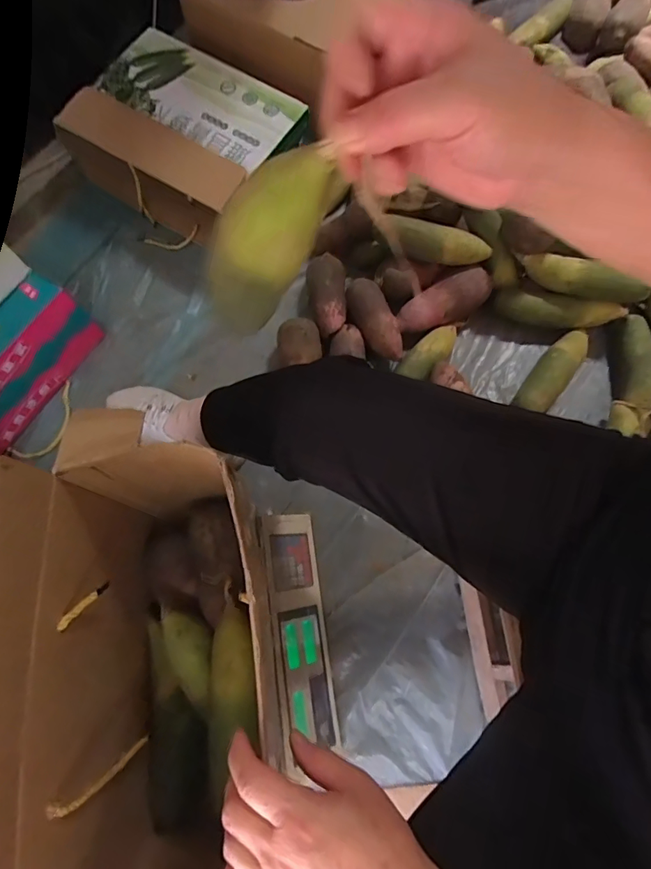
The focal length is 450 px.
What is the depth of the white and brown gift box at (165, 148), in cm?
82.8
